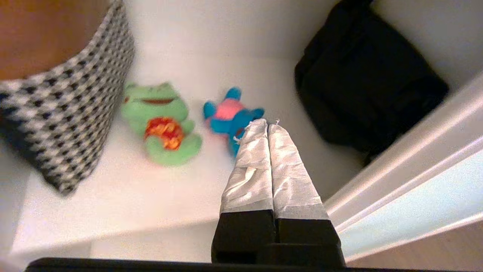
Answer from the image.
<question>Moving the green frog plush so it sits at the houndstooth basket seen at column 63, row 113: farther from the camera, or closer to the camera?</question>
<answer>Closer</answer>
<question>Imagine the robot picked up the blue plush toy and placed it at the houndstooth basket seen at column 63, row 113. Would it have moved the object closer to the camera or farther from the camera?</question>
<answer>Closer</answer>
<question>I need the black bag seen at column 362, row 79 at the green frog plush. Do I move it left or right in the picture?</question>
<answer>Left</answer>
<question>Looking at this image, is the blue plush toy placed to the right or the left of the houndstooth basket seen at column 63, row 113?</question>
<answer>Right</answer>
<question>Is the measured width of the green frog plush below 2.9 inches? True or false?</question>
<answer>False</answer>
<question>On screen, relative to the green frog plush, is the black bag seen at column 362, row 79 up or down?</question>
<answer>Up</answer>
